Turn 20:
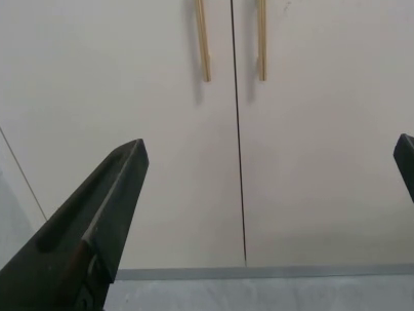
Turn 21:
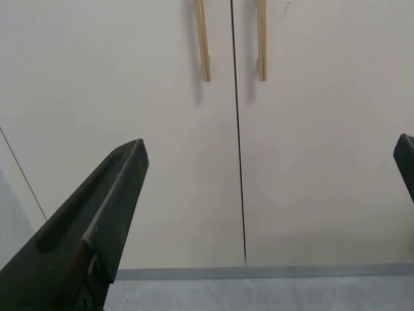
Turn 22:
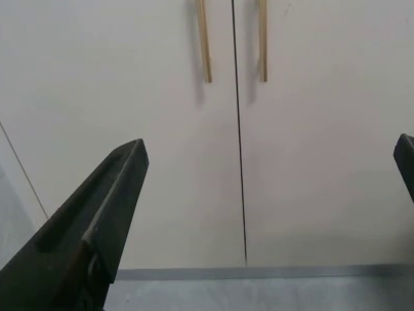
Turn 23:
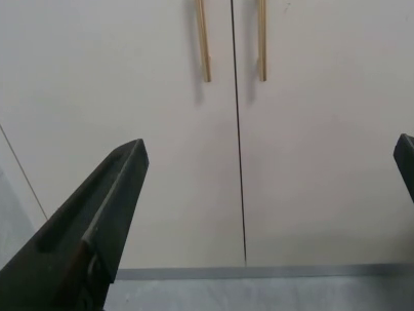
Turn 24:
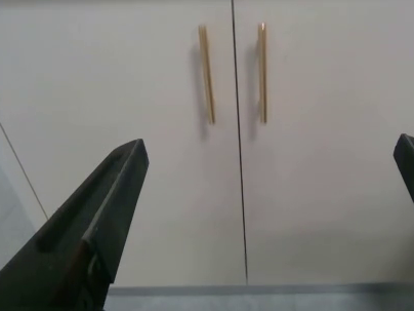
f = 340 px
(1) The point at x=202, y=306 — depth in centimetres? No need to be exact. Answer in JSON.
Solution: {"result_cm": 85}
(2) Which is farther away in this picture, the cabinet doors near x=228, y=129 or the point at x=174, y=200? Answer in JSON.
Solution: {"result": "point at x=174, y=200"}
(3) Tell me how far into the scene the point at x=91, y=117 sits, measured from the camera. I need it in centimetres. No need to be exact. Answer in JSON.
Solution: {"result_cm": 57}
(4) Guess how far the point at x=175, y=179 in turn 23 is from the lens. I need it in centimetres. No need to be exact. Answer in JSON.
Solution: {"result_cm": 62}
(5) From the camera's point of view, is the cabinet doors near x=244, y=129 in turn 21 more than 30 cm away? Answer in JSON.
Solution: {"result": true}
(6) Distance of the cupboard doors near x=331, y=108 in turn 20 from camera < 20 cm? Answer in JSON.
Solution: {"result": false}
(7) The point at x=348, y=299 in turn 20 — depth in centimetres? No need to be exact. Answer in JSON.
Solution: {"result_cm": 74}
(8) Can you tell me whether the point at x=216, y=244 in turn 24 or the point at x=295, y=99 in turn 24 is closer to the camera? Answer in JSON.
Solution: {"result": "point at x=295, y=99 in turn 24"}
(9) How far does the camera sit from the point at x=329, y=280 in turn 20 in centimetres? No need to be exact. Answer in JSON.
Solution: {"result_cm": 78}
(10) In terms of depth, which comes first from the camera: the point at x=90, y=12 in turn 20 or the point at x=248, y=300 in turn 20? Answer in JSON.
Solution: {"result": "point at x=90, y=12 in turn 20"}
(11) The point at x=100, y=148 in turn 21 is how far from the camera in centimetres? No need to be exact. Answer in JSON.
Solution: {"result_cm": 60}
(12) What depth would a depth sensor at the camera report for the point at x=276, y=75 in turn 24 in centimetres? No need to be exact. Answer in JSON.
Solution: {"result_cm": 50}
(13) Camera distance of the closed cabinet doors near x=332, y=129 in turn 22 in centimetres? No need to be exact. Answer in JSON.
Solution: {"result_cm": 53}
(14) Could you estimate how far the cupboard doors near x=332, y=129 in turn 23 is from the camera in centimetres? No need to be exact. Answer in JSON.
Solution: {"result_cm": 53}
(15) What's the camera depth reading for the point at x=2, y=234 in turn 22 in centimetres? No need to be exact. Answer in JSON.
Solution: {"result_cm": 64}
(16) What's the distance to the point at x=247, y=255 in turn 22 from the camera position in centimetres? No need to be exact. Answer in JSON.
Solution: {"result_cm": 72}
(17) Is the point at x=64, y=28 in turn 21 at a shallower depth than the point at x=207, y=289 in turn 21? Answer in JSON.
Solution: {"result": true}
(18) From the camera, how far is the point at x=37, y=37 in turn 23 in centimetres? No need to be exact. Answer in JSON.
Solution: {"result_cm": 51}
